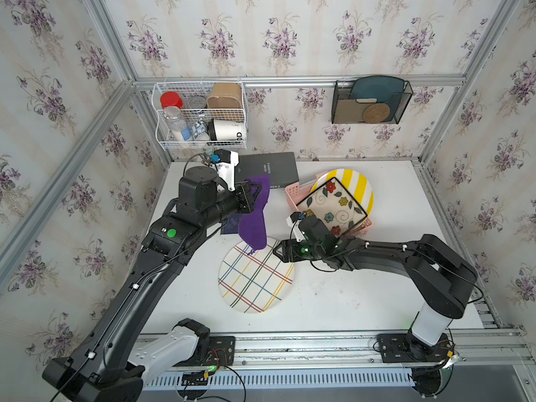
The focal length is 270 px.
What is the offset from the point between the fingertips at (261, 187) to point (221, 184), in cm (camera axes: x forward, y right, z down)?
-17.4, -5.8, -0.6
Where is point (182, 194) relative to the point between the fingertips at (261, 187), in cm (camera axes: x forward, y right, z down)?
-20.0, -12.0, 1.0
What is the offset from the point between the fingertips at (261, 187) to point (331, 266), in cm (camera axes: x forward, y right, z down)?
0.8, 17.6, 20.2
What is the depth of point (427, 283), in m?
0.469
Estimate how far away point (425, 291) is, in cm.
48.4
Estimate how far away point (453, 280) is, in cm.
48.2
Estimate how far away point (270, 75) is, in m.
0.979
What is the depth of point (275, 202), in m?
1.078
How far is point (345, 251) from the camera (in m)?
0.628
